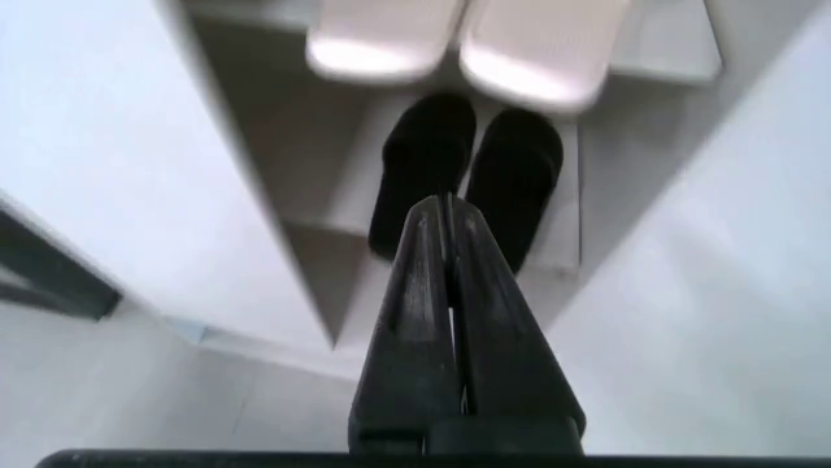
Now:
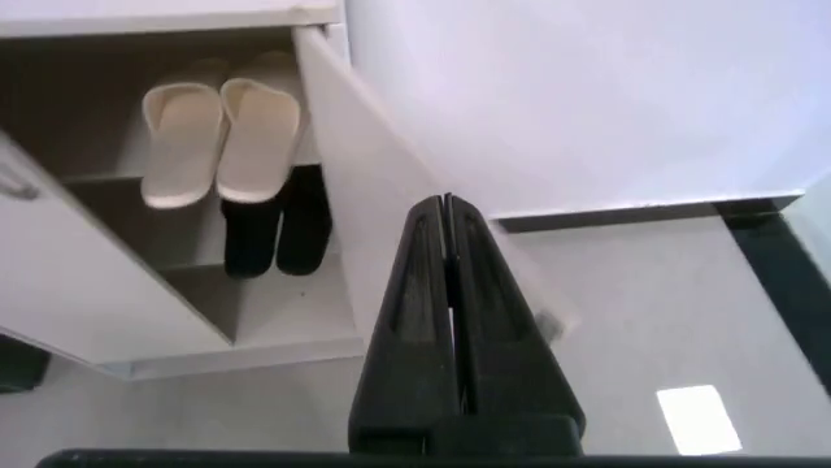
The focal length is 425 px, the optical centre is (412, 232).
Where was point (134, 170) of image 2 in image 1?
[301, 18]
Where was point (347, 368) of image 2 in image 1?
hidden
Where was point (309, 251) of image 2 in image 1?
[497, 243]
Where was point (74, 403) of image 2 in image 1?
[133, 355]
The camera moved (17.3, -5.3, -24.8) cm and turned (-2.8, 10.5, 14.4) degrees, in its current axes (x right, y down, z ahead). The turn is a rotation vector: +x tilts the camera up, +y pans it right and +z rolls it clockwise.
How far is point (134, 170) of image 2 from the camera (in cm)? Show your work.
Match in image 1: (301, 18)
Lens distortion: small
With the camera's turn undone = (301, 18) rotated by (2.8, -10.5, -14.4) degrees = (149, 21)
Shift in y = 21 - 170 = -149 px
Pixels from centre = 21 - 232 = -211 px
Depth = (focal length * move down - pixels from centre * move ahead) / shift = (425 * (-5.3) - (-211) * (-24.8)) / (-149) = (-2252.5 - 5232.8) / (-149) = -7485.3 / (-149) = 50.2 cm
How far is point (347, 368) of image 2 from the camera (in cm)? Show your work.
Match in image 1: hidden, so can't triangulate
Depth by eye: about 97.9 cm
